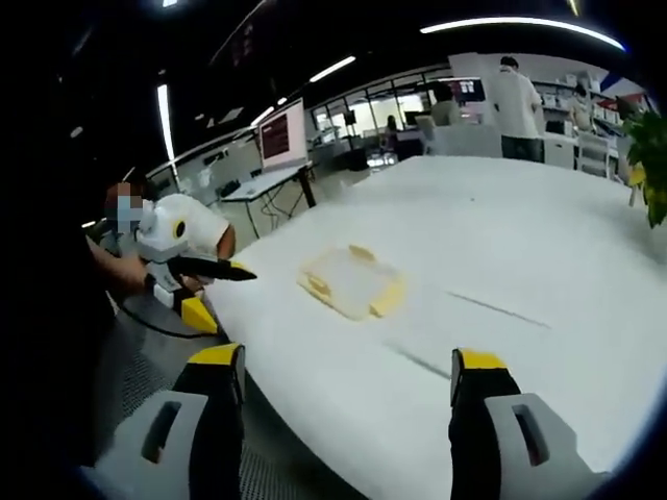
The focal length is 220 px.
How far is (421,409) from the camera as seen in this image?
15.9cm

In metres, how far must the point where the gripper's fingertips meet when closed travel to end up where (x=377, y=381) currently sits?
0.111

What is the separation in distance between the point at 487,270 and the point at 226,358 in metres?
0.337

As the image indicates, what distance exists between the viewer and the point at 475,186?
551mm

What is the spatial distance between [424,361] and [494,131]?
1.550 metres

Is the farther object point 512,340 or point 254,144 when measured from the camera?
point 254,144

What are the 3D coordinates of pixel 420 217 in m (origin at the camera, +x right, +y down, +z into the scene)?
(0.182, -0.084, 0.479)

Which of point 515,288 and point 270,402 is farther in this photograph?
point 515,288

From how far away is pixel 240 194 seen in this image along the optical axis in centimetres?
68.5

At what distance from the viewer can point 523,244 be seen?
0.292 metres

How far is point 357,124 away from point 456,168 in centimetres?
459.0

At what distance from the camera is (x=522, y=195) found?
43.3cm

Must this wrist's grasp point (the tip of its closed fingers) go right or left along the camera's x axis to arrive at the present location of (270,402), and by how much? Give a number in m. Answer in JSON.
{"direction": "left", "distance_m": 0.093}

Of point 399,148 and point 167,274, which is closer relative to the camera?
point 167,274

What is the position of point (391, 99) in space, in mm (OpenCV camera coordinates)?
(1129, -3466, 3990)

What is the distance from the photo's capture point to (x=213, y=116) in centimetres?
378.9

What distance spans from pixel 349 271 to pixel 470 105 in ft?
10.377

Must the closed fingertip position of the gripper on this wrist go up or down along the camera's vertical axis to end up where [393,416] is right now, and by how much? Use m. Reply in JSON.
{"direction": "down", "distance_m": 0.098}

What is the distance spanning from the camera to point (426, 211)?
0.492 m

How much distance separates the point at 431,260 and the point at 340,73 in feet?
18.825

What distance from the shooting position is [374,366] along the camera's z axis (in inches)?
8.60

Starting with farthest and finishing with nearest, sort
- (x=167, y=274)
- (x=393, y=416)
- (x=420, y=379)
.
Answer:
(x=167, y=274) > (x=420, y=379) > (x=393, y=416)

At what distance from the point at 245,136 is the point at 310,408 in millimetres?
5511

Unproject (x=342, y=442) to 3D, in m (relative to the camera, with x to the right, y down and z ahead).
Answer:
(0.001, 0.177, 0.151)

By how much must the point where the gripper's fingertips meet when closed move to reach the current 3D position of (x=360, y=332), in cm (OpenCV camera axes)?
(1.3, 4.4, 13.6)

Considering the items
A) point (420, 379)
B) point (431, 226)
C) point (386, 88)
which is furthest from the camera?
point (386, 88)

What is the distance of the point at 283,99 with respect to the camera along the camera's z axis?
4.362m
